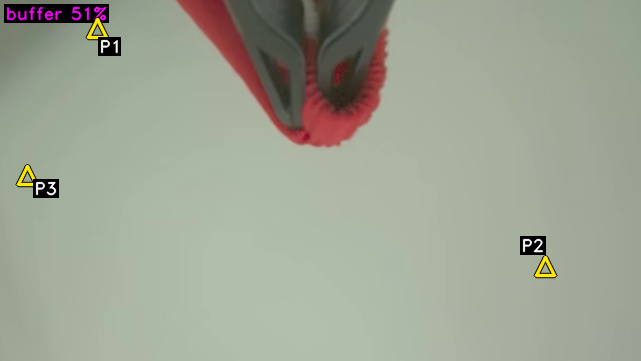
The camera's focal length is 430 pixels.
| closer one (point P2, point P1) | point P2 |
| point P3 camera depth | 0.926 meters |
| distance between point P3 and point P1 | 0.377 meters |
